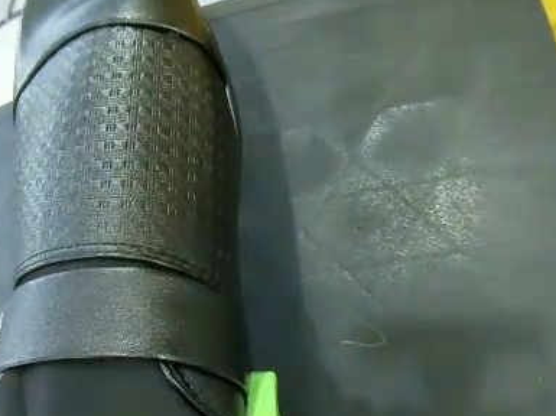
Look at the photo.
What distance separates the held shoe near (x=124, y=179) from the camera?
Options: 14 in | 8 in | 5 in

5 in

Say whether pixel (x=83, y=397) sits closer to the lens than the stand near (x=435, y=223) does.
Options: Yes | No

Yes

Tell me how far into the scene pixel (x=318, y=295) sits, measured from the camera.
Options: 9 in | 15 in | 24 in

9 in

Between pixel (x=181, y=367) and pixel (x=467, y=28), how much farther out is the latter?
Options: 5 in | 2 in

5 in

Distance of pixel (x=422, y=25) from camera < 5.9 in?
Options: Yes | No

No

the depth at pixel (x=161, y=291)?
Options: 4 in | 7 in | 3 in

4 in

